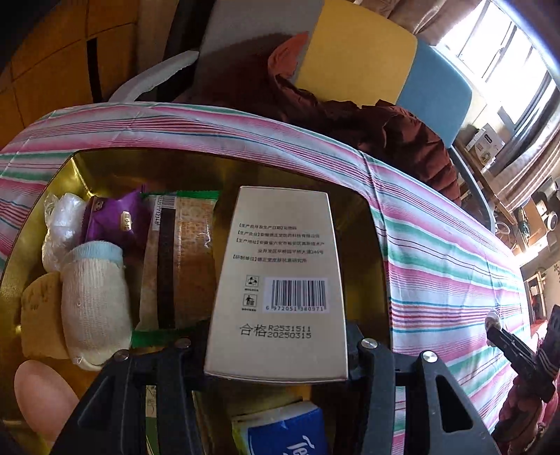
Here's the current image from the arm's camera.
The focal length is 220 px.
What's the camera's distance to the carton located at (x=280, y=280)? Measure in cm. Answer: 8.7 cm
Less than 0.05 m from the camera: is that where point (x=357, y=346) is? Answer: no
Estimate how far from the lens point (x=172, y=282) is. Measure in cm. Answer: 11.3 cm
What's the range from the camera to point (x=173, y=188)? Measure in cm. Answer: 17.1 cm
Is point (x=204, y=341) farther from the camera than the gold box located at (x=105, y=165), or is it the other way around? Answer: the gold box located at (x=105, y=165)
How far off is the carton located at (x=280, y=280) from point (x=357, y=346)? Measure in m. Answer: 0.043 m
